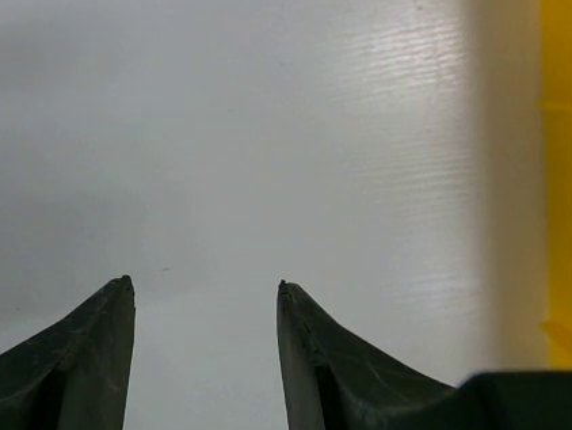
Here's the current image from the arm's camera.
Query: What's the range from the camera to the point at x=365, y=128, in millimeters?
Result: 284
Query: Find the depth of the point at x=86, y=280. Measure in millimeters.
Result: 296
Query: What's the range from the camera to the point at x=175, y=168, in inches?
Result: 11.1
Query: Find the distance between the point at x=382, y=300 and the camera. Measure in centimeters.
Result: 31.2
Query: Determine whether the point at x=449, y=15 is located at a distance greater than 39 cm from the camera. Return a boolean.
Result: false
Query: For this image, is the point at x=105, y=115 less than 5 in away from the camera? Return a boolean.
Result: false
